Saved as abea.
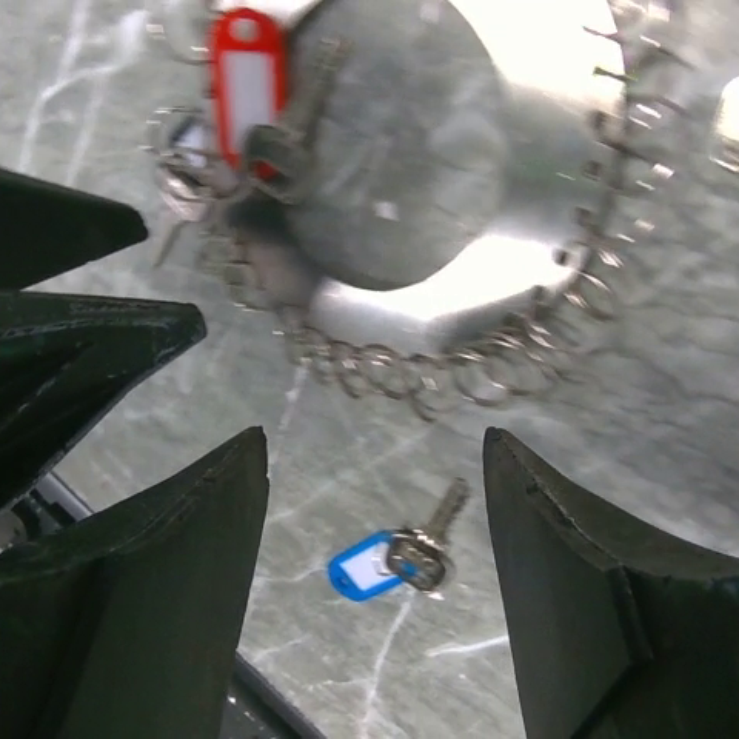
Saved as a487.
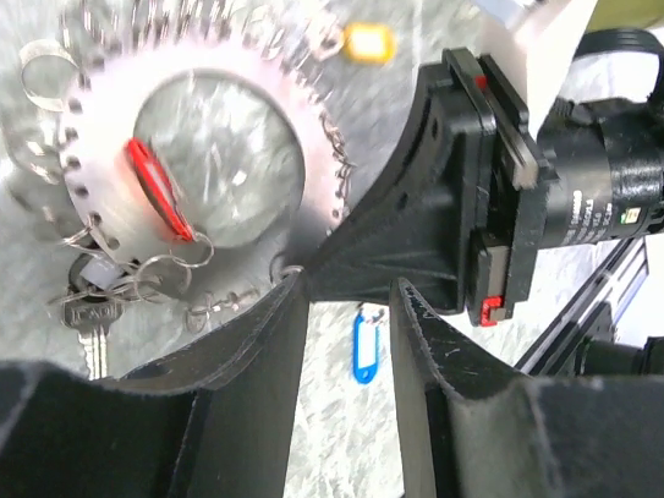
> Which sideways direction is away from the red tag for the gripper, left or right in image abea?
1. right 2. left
1
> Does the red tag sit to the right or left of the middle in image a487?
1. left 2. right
1
